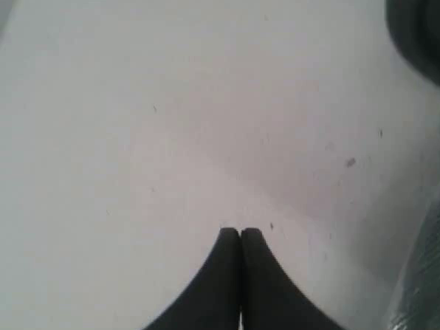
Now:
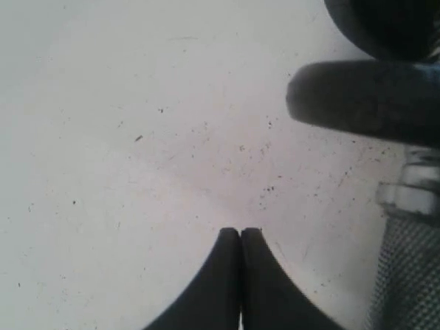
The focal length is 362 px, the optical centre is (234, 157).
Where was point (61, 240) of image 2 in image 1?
hidden
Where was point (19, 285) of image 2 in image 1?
hidden
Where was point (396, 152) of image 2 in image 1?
out of view
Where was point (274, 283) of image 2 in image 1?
on the gripper
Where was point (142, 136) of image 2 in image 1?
[356, 162]
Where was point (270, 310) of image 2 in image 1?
on the gripper
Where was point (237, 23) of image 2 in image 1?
out of view
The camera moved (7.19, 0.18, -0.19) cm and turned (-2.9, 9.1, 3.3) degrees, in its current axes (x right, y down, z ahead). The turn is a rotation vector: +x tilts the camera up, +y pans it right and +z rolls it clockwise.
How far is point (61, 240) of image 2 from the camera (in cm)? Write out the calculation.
Match in image 1: hidden, so can't triangulate
Depth by eye ≈ 18.2 cm
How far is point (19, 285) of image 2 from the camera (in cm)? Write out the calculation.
Match in image 1: hidden, so can't triangulate
Depth by eye ≈ 18.8 cm
